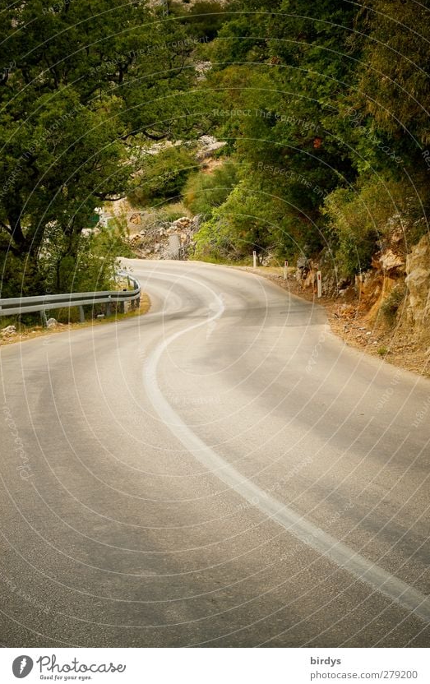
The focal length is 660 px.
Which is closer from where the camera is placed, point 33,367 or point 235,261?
point 33,367

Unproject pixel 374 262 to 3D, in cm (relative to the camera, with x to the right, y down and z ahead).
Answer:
(495, -246, 2054)

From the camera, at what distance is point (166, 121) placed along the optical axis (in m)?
28.5

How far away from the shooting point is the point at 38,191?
2348 cm

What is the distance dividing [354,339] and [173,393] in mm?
7368

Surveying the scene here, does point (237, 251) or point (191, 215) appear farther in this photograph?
point (191, 215)

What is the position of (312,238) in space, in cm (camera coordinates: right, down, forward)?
(458, -487, 3123)

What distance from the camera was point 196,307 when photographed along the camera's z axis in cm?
2804

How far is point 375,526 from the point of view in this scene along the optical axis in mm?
4713

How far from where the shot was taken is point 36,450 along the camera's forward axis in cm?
700

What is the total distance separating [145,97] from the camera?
2797cm

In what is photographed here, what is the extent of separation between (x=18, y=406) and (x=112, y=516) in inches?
180

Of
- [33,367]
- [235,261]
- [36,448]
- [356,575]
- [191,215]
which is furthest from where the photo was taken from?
[191,215]

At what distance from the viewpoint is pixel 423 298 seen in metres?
13.9

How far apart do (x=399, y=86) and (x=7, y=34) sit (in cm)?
1753

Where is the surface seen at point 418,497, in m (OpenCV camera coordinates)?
(1.62, 1.24, 5.28)

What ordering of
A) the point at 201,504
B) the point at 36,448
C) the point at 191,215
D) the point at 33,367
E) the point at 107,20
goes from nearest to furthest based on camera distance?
the point at 201,504 < the point at 36,448 < the point at 33,367 < the point at 107,20 < the point at 191,215

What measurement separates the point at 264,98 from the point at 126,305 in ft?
34.4

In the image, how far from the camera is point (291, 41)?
83.2 ft

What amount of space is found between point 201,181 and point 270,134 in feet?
116

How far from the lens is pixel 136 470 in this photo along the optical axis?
20.4ft

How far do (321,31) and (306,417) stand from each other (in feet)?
60.4

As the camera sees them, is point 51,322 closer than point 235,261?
Yes
